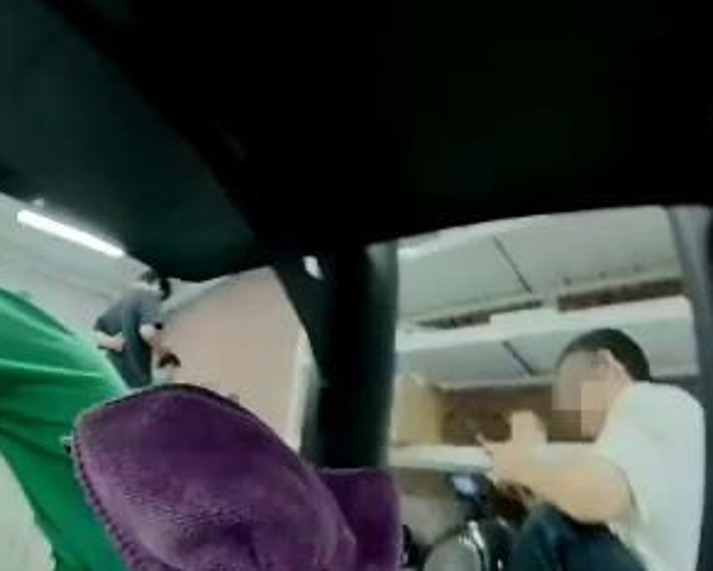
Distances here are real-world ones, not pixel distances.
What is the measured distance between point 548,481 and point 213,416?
0.54m

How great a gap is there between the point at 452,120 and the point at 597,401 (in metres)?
0.72

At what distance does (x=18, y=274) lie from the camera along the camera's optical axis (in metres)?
3.62

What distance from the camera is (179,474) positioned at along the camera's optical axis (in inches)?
3.44

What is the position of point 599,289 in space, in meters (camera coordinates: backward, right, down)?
(-1.654, 1.128, -0.032)

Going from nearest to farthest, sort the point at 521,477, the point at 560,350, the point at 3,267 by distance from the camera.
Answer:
the point at 521,477
the point at 560,350
the point at 3,267

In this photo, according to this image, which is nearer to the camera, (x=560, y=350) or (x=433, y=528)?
(x=433, y=528)

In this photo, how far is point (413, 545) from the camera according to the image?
1001 mm

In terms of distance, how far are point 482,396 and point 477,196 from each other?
181.1 cm

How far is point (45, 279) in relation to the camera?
3868mm

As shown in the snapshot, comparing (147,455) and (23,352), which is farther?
(23,352)

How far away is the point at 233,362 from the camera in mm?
3300

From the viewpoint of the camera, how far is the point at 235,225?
0.20 metres

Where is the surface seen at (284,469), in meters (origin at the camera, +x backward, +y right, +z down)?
(-0.095, -0.020, 0.052)

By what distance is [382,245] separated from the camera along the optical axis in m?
0.23

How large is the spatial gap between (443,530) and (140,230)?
1.25 metres

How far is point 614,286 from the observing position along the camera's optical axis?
1619 mm

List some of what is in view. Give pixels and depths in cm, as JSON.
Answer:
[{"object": "purple cloth", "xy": [216, 496], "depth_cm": 8.4}]
